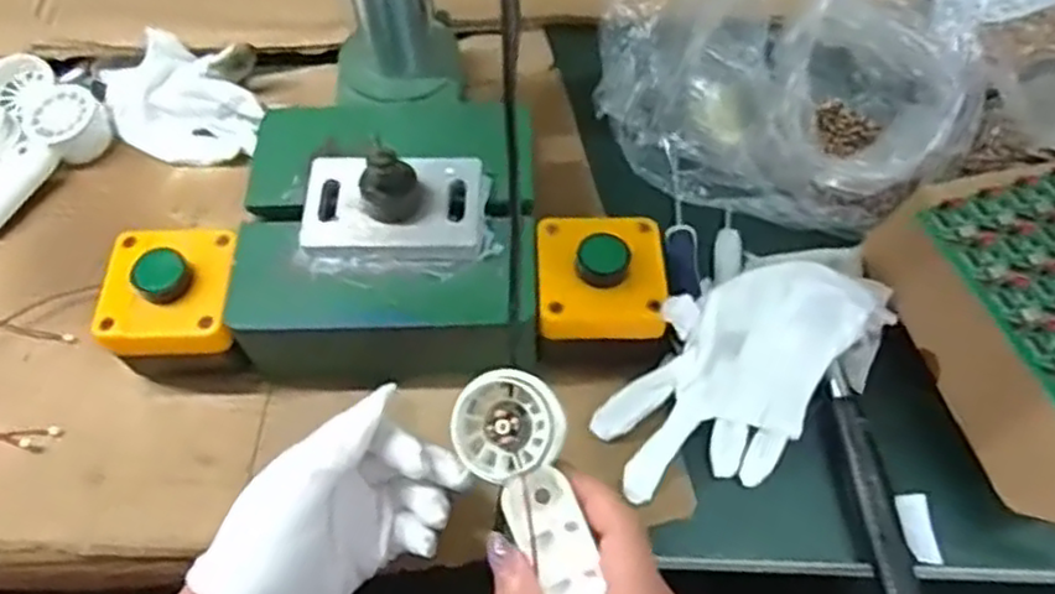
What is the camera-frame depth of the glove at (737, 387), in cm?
43.3
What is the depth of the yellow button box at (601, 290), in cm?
44.7
